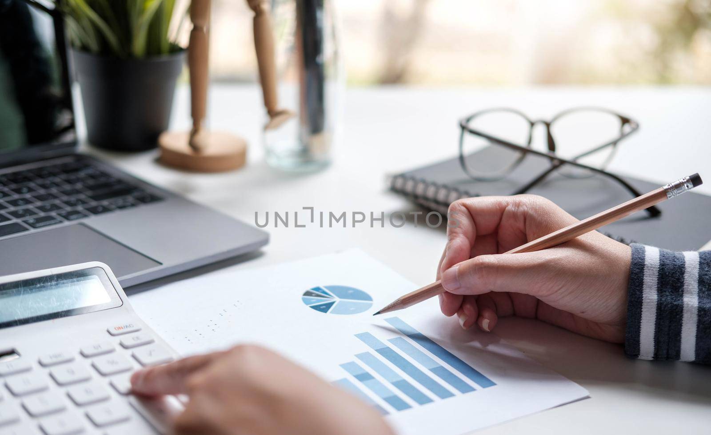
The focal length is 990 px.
(1) does the camera sit more than 0.3 meters from the wooden pencil at (567, 233)
Reply YES or NO.
Solution: YES.
(2) Is the surface at (533, 337) nearer to the point the photo was taken from than the eyeglasses at (565, 143)? Reply YES or NO.
Solution: YES.
(3) The surface at (333, 287) and the surface at (327, 39): which of them is farther from the lens? Use a full sentence.
Solution: Of the surface at (333, 287) and the surface at (327, 39), the more remote from the camera is the surface at (327, 39).
(4) Estimate depth: the surface at (90, 340). I need it in metres. Use a full sentence.
Solution: The distance between the camera and the surface at (90, 340) comes out to 0.449 meters.
(5) Distance, the eyeglasses at (565, 143) to the wooden pencil at (567, 233)? I need it in metres. Use a full sentence.
Solution: As the crow flies, the eyeglasses at (565, 143) to the wooden pencil at (567, 233) is 0.305 meters.
